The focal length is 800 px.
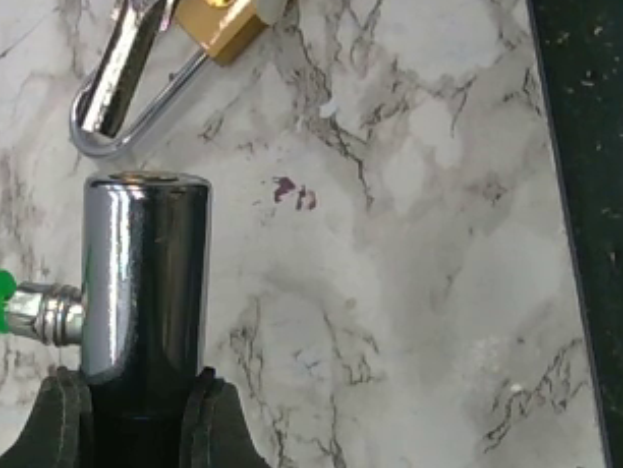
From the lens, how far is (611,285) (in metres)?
0.248

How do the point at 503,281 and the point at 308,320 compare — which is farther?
the point at 308,320

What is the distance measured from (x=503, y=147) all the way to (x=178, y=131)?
134 mm

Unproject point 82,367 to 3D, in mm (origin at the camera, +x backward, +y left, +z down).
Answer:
(-132, 39, 23)

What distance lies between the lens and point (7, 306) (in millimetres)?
132

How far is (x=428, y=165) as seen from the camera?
0.282 m

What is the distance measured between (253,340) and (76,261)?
9.9 cm

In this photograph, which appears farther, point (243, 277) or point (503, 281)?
point (243, 277)

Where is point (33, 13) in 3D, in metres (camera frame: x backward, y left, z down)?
(-0.403, 0.143, -0.114)

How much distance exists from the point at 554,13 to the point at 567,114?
3.7cm

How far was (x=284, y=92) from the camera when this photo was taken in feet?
1.041

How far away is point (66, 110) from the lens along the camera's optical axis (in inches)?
14.55

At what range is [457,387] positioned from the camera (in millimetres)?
254

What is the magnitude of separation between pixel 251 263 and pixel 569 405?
12.0cm

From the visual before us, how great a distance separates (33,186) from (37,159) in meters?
0.013

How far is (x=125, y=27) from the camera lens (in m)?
0.120

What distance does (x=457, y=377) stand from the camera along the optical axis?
25.5cm

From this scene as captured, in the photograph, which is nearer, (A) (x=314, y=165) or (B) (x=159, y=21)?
(B) (x=159, y=21)

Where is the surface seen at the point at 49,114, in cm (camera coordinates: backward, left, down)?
(-37.4, 12.5, -5.8)

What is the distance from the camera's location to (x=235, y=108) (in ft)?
1.069

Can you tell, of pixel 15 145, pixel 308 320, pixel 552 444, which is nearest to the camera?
pixel 552 444

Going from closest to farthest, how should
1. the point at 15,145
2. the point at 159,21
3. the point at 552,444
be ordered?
the point at 159,21 → the point at 552,444 → the point at 15,145

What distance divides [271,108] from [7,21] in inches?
7.20
